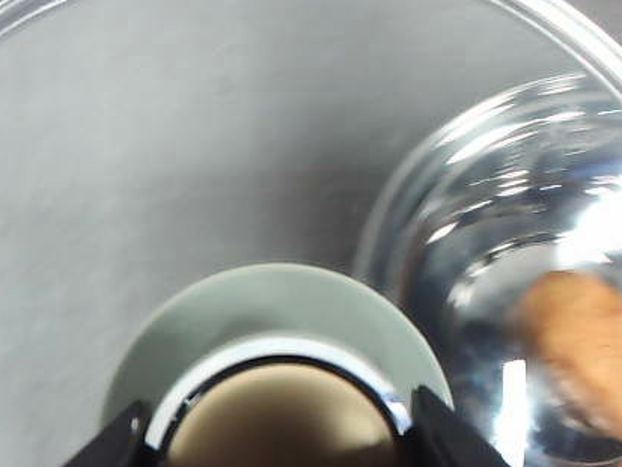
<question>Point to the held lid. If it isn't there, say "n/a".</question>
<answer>(94, 158)</answer>
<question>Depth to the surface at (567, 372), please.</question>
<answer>It's roughly 0.349 m from the lens.</answer>
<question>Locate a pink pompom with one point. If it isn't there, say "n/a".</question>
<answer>n/a</answer>
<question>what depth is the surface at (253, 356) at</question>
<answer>0.092 m or so.</answer>
